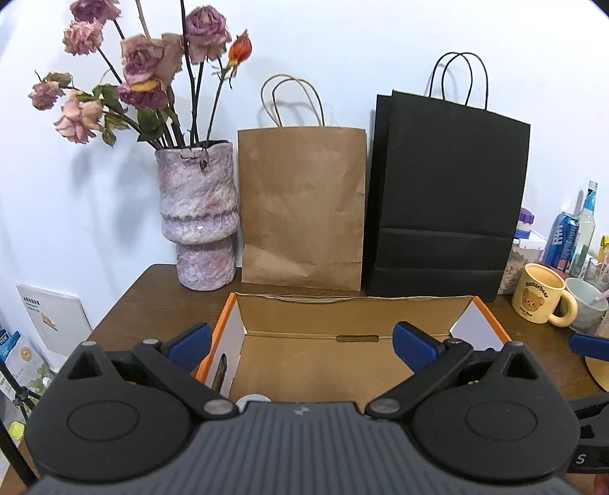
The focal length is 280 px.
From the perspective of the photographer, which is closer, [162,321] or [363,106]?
[162,321]

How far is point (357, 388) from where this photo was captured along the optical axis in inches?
11.58

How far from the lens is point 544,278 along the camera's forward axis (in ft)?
1.316

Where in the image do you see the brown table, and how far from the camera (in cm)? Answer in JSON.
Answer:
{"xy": [145, 301], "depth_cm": 42.7}

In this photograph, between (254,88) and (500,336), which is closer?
(500,336)

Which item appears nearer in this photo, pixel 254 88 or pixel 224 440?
pixel 224 440

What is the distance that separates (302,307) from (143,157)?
16.76 inches

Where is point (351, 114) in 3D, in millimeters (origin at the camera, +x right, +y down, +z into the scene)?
(82, -235, 434)

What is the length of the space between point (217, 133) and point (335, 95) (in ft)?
0.703

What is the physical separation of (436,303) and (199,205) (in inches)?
13.97

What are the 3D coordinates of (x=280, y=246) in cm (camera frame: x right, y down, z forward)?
(-3.8, -1.4, 47.1)

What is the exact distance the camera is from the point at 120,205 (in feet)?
1.703

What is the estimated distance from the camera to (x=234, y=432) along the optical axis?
0.050 meters

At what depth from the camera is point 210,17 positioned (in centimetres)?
22.2

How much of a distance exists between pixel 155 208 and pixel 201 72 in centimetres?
32.5

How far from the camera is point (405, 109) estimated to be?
0.334m

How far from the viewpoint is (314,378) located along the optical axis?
0.309 m

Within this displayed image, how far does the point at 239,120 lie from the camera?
0.445 m
